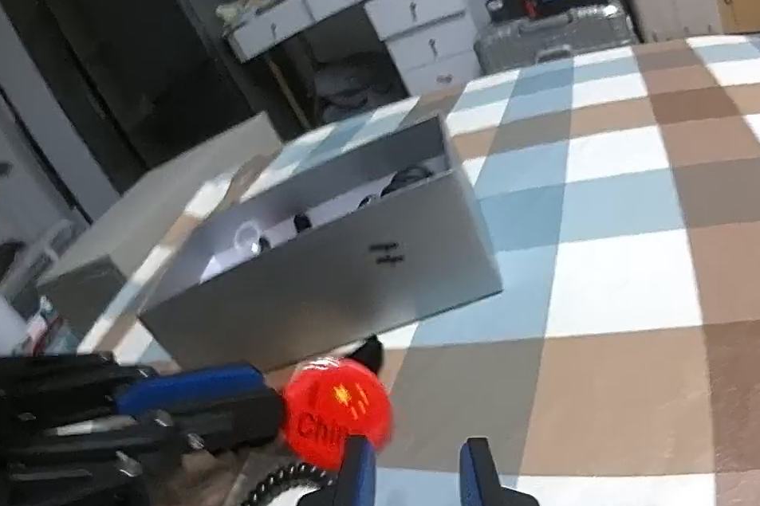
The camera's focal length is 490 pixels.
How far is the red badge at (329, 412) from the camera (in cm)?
18.9
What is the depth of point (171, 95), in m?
1.93
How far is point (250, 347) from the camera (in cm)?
24.6
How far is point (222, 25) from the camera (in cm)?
172.3
